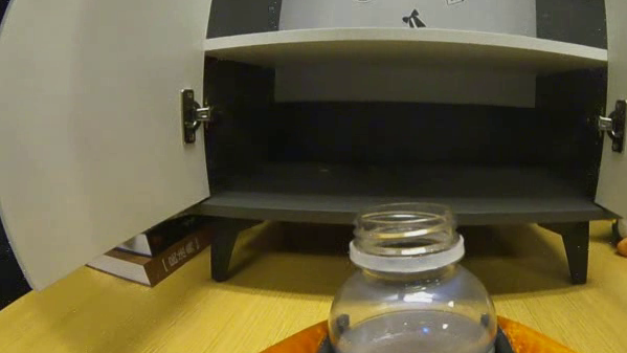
Looking at this photo, is pixel x=220, y=201 or pixel x=403, y=89 farther from where the picture was taken?
Answer:
Pixel x=403, y=89
Which one is closer to the lens, pixel x=524, y=100 or pixel x=512, y=182, in this image?
Answer:
Pixel x=512, y=182
From this vantage point, how far off is pixel x=243, y=36? Use meters.
Answer:
About 0.322 metres
What distance is there between pixel x=220, y=201 and pixel x=403, y=89? Use meters.
Answer:
About 0.354 metres
Compute the depth of pixel x=292, y=111 in camera coordinates. Use meters.
Answer:
About 0.574 metres
How far into the scene is pixel x=372, y=85, counting from the camera? Use meters.
Answer:
About 0.533 metres
Could you tell me how far apart pixel x=292, y=111 and pixel x=243, y=36 really are? Use meters.
Answer:
About 0.258 metres
